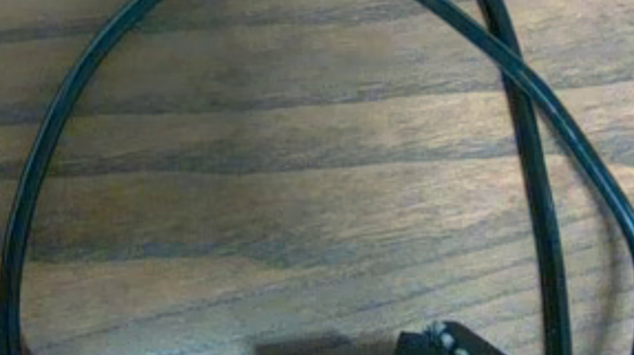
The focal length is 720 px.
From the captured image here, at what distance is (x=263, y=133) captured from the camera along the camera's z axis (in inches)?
6.06

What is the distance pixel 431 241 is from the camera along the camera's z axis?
165 millimetres

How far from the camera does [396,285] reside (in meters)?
0.161

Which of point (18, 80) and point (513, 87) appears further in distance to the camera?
point (513, 87)

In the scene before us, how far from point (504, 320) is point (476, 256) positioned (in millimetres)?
15

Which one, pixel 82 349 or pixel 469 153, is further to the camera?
pixel 469 153

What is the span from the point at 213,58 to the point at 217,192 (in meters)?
0.029

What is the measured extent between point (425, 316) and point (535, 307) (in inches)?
1.02

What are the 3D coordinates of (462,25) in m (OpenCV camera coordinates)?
(0.032, -0.035, 0.168)

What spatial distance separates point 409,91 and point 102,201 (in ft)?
0.236

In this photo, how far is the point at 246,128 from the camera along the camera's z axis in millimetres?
153

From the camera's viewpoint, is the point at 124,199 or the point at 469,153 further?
the point at 469,153

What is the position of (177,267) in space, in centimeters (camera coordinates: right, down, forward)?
(-2.9, 1.8, 14.7)

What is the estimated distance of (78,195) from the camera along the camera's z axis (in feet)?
0.462

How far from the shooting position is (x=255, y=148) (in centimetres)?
15.3

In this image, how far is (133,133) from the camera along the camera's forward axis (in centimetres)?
14.5

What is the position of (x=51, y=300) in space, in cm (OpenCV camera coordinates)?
(-5.2, 2.5, 13.8)

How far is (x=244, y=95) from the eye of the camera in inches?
6.03

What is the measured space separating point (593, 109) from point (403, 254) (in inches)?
2.31

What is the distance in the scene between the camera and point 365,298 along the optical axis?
0.522 ft
